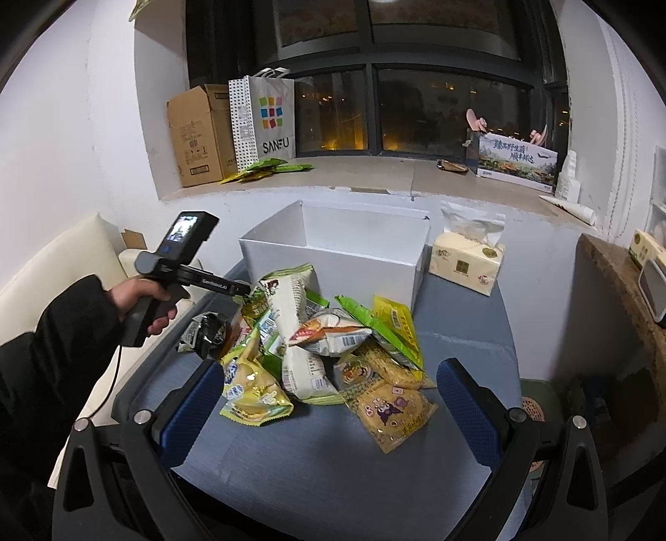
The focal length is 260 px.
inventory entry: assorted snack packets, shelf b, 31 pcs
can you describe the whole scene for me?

a pile of snack packets sits on a blue-grey table in front of a white box, with a tissue pack beside it. a hand on the left holds a dark device with a small screen, and two black gripper jaws reach in from the bottom. behind the table there's a window with a box, a shopping bag and a few other things on the sill, and it's dark outside.

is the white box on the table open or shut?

the white box is open at the top.

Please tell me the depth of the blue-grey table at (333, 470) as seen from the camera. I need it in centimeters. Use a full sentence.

In this image, the depth of the blue-grey table at (333, 470) is roughly 21.5 centimeters.

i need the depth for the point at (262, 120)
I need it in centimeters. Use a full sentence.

The distance from the camera to the point at (262, 120) comes out to 79.4 centimeters.

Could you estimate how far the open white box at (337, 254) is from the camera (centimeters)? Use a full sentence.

From the lens, the open white box at (337, 254) is about 33.1 centimeters away.

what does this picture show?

it shows a gripper's view of a table piled with colourful snack packets, with someone's hand holding a device with a screen next to them.

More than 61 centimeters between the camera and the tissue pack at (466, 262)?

No

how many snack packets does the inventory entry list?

it lists 31 pcs.

